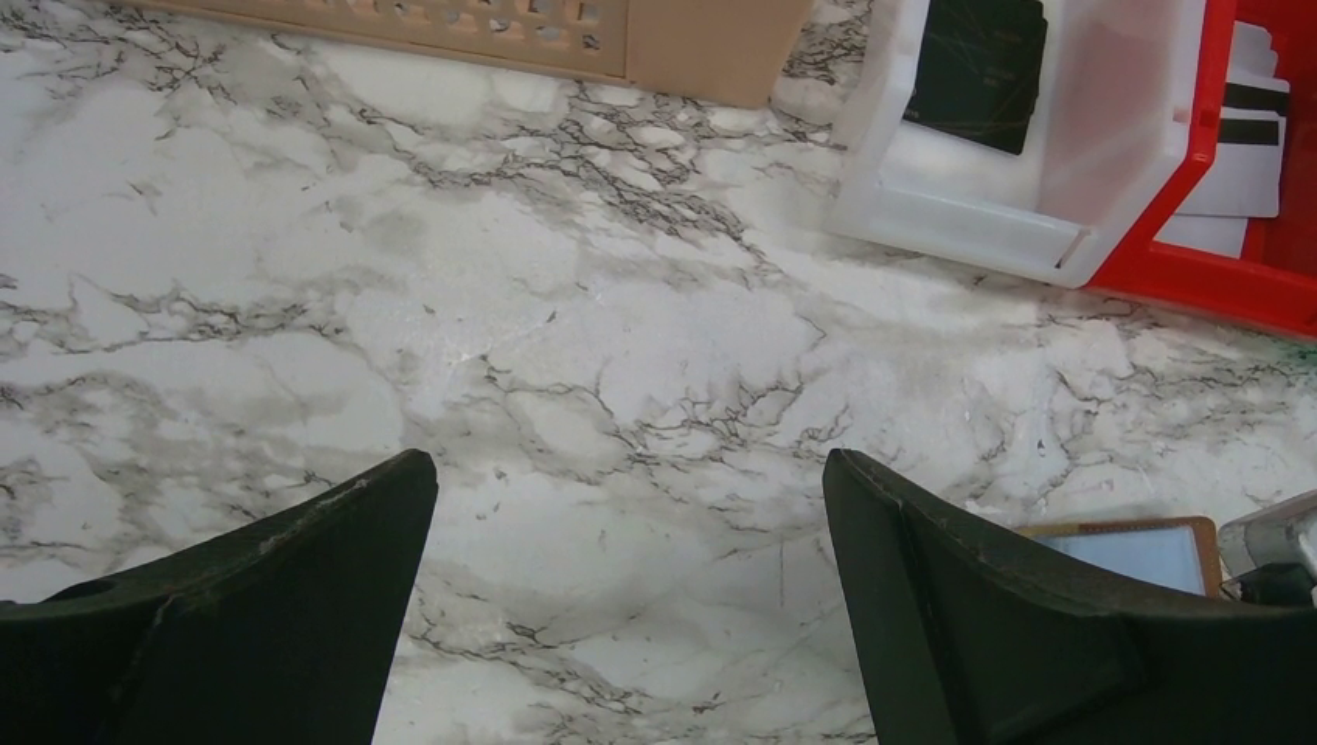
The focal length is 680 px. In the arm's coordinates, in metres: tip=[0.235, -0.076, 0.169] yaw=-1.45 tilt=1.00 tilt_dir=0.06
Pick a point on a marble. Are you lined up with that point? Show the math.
Marble: at (364, 252)
Going straight down, the gripper lands at: (616, 465)
Gap right in the picture ≈ -0.114 m
Gap up in the picture ≈ 0.097 m
Picture right, in the arm's axes = (cos(yaw), sin(yaw)) = (cos(-1.45), sin(-1.45)) = (0.121, -0.993)
Picture up, in the arm's axes = (-sin(yaw), cos(yaw)) = (0.993, 0.121)
Move = gap right × picture right + gap up × picture up = -0.114 × (0.121, -0.993) + 0.097 × (0.993, 0.121) = (0.083, 0.125) m
New position = tip + move = (0.235, -0.076) + (0.083, 0.125) = (0.318, 0.049) m
Distance to move = √(0.083² + 0.125²) = 0.150 m
Lined up (within 0.02 m)? 0.150 ≥ 0.02, so no
